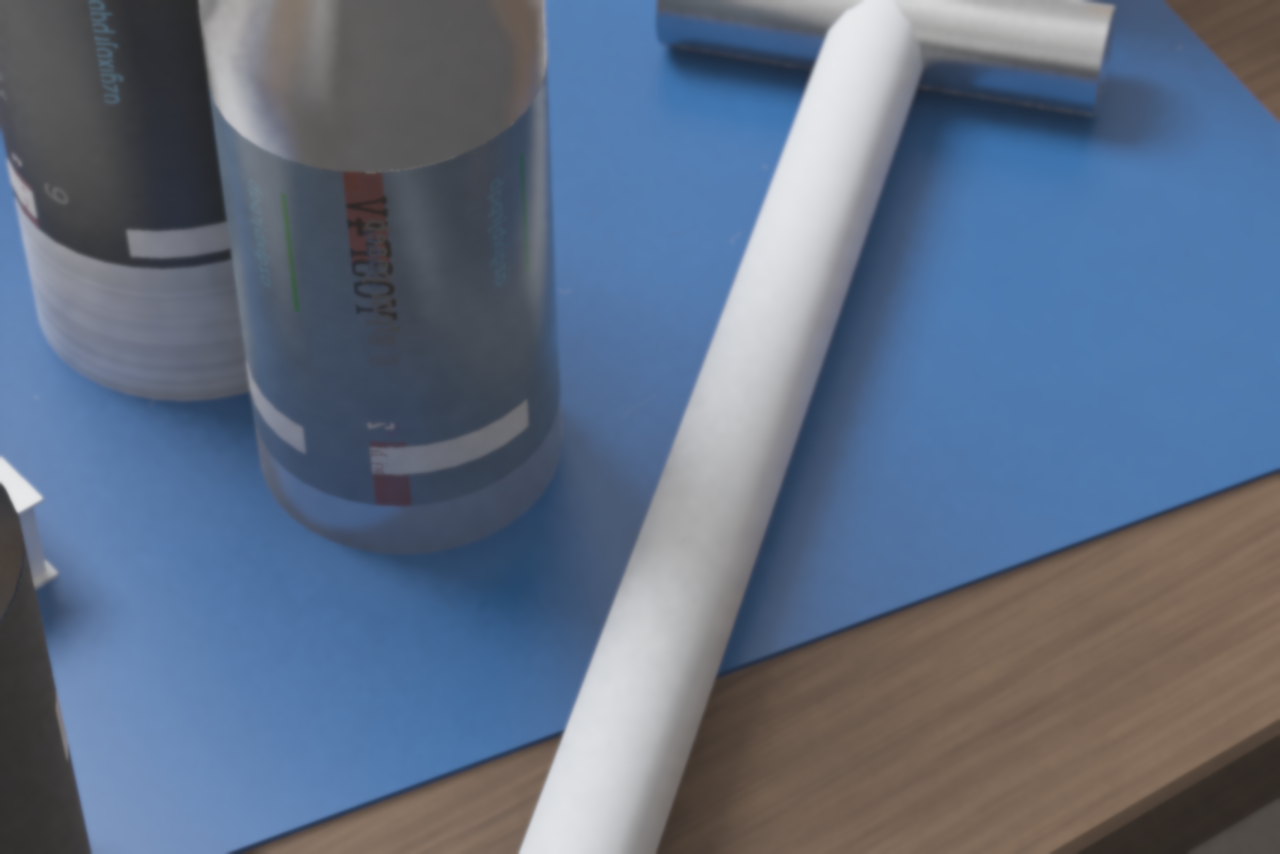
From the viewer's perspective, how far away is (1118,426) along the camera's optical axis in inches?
28.06

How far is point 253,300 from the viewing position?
655 millimetres

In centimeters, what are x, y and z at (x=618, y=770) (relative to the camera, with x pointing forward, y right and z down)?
(61.3, -0.4, 6.6)

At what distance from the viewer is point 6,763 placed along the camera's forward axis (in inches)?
21.70

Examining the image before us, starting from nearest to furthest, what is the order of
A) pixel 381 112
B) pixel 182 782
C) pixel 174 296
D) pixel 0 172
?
pixel 381 112 → pixel 182 782 → pixel 174 296 → pixel 0 172

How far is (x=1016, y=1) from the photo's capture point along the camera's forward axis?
2.552 feet

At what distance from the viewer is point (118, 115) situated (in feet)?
2.175

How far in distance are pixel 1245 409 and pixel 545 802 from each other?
0.199 m

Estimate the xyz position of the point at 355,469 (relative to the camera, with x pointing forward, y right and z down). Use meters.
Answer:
(0.671, -0.059, 0.009)

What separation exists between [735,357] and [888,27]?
12.1 cm

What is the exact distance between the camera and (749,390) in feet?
2.249

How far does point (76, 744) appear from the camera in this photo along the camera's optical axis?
2.138 feet

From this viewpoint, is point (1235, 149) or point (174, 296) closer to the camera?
point (174, 296)

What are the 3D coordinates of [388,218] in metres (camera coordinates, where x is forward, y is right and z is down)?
(0.620, -0.049, -0.040)

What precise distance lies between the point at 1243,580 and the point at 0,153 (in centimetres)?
31.7

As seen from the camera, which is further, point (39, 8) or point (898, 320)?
point (898, 320)

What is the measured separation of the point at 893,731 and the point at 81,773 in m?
0.165

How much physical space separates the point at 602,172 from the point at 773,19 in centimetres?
5.8

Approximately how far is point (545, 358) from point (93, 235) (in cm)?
10.2

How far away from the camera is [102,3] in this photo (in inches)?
25.29

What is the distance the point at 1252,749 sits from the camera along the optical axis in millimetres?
652

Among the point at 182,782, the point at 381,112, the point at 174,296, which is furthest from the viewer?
the point at 174,296
